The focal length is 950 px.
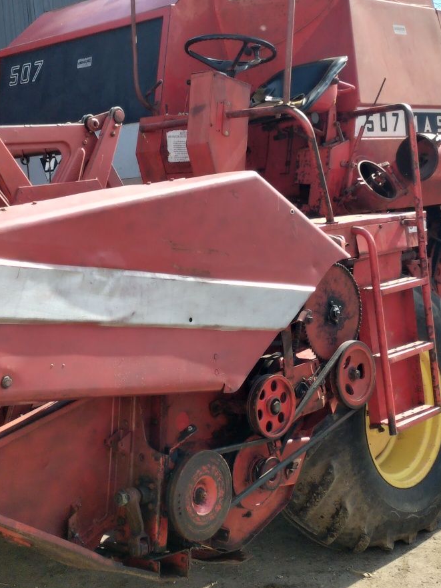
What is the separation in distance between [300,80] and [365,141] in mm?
413

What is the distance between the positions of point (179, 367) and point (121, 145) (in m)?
2.00

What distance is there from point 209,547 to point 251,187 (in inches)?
46.0

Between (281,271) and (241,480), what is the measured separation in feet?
2.39

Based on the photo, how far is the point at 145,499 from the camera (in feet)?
9.40

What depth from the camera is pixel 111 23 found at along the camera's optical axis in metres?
4.69

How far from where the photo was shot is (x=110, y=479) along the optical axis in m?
2.89

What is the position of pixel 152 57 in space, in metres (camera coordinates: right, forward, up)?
(-0.33, 4.45, 1.13)

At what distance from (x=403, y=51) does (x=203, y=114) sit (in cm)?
164

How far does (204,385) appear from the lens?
9.12ft

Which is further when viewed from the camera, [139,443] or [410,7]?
[410,7]

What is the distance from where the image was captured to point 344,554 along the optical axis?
4065mm

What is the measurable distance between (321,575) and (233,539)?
2.69 feet

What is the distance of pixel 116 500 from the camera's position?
284 cm

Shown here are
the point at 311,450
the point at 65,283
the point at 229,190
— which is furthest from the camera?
the point at 311,450

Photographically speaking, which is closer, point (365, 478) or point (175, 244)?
point (175, 244)

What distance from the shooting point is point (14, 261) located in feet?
7.50

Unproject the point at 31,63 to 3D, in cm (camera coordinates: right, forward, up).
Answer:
(-104, 515, 128)

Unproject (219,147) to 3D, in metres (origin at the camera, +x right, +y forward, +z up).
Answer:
(0.00, 3.60, 0.56)

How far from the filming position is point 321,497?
374 centimetres

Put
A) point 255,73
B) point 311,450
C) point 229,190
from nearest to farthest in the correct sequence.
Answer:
point 229,190
point 311,450
point 255,73

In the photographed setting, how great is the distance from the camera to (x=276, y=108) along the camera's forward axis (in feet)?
11.5

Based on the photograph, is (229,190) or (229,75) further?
(229,75)
